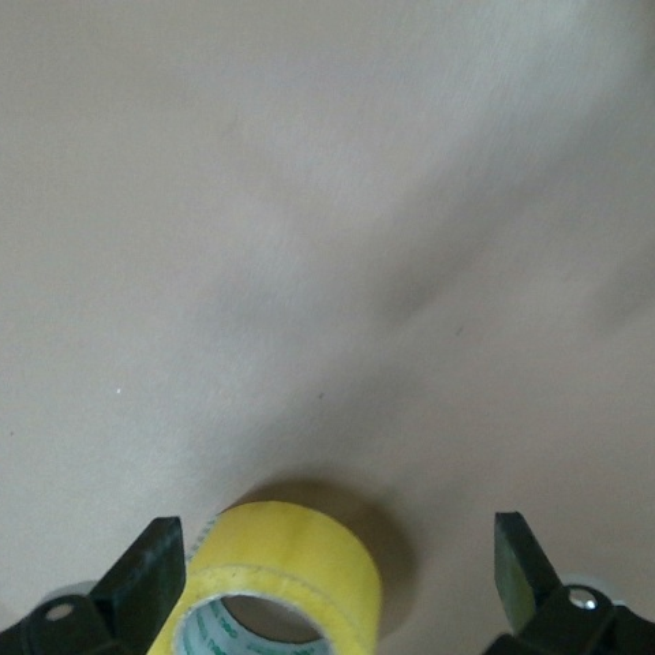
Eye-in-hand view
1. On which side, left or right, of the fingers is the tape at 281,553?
It's left for the tape at 281,553.
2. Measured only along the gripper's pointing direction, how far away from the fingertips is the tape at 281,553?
The tape at 281,553: 5.5 centimeters.
